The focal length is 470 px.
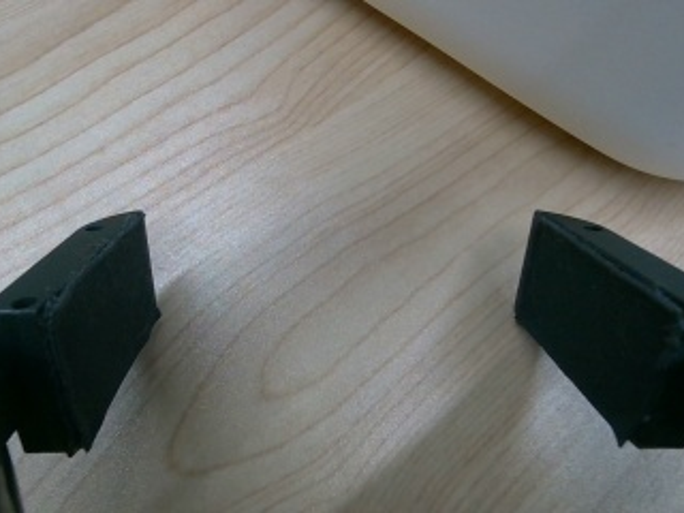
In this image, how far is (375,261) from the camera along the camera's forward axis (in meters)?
0.116

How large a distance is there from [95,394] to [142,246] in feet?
0.095

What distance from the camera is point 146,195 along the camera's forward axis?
4.53 inches

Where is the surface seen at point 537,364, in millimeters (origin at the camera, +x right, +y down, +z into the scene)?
(45, 25, 111)

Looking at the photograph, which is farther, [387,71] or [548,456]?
[387,71]

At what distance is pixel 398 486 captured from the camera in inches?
3.84

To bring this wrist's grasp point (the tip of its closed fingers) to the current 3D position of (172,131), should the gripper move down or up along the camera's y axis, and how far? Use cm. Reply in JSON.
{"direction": "up", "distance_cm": 2.9}

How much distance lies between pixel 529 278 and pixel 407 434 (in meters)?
0.042

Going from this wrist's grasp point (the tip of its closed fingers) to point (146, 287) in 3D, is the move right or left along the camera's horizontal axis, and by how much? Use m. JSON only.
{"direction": "left", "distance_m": 0.035}

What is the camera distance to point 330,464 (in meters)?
0.098

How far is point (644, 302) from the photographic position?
7.3cm

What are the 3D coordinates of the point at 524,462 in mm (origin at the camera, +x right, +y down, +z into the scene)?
(39, 44, 102)

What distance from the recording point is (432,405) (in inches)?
4.12

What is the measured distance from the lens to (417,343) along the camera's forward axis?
110 millimetres

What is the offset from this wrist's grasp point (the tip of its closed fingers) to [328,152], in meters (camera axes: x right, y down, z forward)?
(-0.001, -0.023, 0.018)

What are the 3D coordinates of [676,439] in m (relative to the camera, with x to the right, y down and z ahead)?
(0.052, 0.029, 0.076)

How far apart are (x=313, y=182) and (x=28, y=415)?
81mm

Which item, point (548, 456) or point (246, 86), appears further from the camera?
point (246, 86)

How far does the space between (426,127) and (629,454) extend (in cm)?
9.3

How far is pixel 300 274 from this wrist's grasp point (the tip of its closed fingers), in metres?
0.012

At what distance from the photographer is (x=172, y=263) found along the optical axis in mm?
110

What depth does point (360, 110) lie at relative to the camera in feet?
0.433

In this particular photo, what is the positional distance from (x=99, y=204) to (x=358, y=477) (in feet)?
0.293

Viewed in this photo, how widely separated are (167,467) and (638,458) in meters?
0.101
